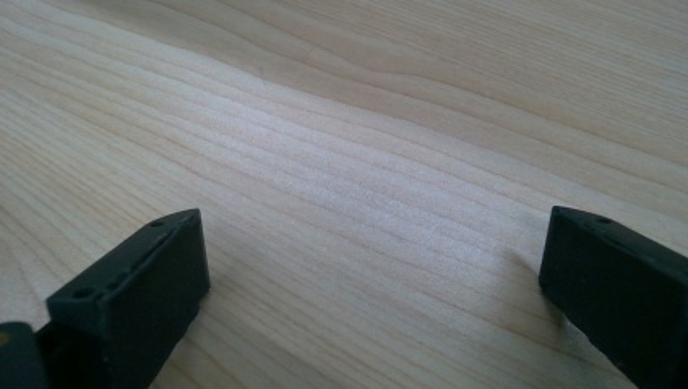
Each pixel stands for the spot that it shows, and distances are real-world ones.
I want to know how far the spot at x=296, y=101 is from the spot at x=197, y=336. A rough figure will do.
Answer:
~0.08 m.
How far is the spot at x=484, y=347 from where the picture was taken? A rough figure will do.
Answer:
~0.09 m.
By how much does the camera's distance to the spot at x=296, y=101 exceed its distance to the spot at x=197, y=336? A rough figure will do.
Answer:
~0.04 m.
